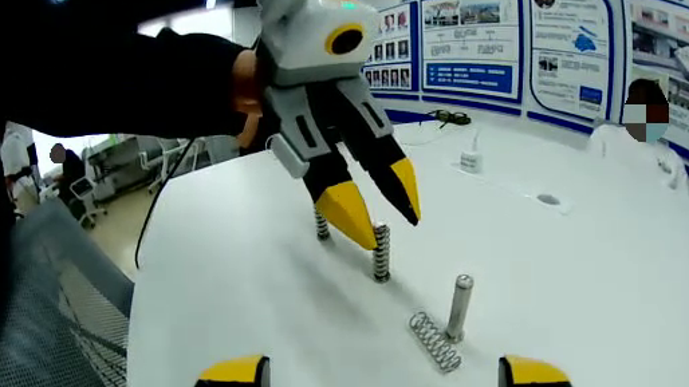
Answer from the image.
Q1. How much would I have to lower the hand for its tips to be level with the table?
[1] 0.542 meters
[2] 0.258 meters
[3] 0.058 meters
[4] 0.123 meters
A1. [3]

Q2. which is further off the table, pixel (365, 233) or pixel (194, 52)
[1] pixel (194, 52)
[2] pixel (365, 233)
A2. [1]

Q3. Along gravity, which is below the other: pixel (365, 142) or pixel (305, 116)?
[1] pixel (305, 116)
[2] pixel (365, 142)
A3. [2]

